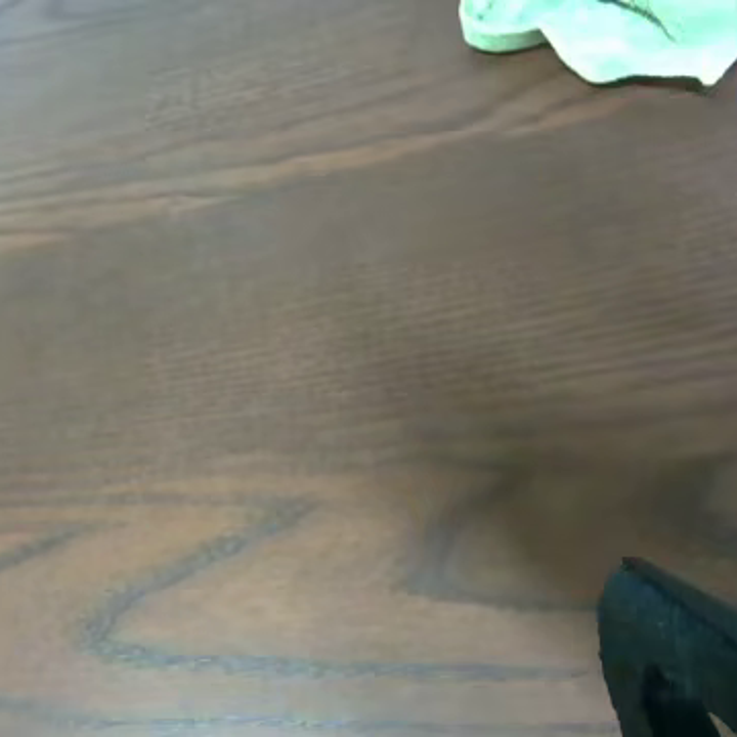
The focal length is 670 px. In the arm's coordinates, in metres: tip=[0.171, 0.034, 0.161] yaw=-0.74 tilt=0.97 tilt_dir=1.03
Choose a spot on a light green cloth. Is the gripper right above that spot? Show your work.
Light green cloth: at (619, 39)
Where the gripper would land: (406, 688)
Offset right in the image ≈ 0.133 m
Offset up in the image ≈ 0.283 m
Image right, in the arm's axes = (cos(yaw), sin(yaw)) = (cos(-0.74), sin(-0.74)) = (0.738, -0.674)
Image up, in the arm's axes = (-sin(yaw), cos(yaw)) = (0.674, 0.738)
Move = offset right * image right + offset up * image up = 0.133 * (0.738, -0.674) + 0.283 * (0.674, 0.738) = (0.289, 0.119) m
Goal = tip + move = (0.171, 0.034) + (0.289, 0.119) = (0.460, 0.153) m
Length of the move = sqrt(0.289^2 + 0.119^2) = 0.313 m
Lined up (within 0.02 m)? 0.313 >= 0.02, so no
